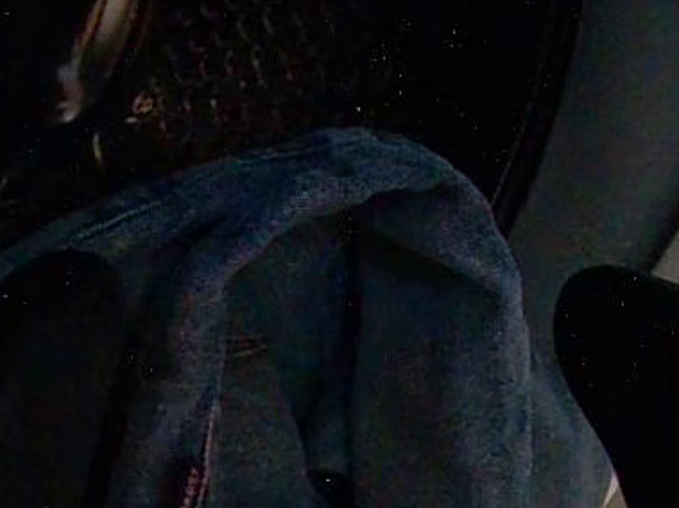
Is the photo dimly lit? Yes, it is quite dark.
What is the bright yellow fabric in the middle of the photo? The fabric is blue, not yellow; it looks like denim.
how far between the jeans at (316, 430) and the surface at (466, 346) Approximately 5.1 centimeters.
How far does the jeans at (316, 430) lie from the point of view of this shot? I'd estimate 21.6 centimeters.
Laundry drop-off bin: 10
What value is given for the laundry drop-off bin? 10
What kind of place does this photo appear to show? It looks like the dark opening of a washing machine or dryer drum.
